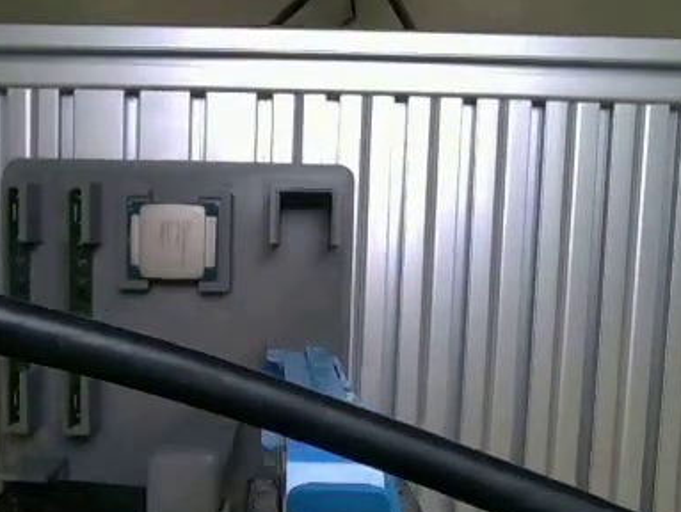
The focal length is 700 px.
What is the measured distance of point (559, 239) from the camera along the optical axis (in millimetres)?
432

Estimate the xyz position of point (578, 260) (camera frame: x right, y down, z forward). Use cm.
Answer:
(14.1, 0.4, 43.2)

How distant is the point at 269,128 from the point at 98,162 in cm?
10.3

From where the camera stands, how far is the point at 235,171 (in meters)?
0.411

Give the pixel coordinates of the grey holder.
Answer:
(178, 329)

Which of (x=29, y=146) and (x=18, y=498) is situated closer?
(x=18, y=498)

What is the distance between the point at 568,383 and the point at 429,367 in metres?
0.084

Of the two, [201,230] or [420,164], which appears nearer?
[201,230]

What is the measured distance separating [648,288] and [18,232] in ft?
1.212

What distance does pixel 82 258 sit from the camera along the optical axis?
1.286 feet

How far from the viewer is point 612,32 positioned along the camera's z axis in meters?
1.331

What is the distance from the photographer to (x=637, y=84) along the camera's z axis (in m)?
0.437

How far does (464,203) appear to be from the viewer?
0.429 m

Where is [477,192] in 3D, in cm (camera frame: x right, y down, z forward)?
(8.0, -3.7, 42.9)

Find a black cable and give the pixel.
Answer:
[242,390]

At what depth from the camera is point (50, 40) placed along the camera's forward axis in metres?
0.412

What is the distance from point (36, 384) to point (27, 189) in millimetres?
114

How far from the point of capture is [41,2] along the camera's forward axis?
1.235 metres

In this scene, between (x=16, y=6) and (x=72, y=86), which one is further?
(x=16, y=6)
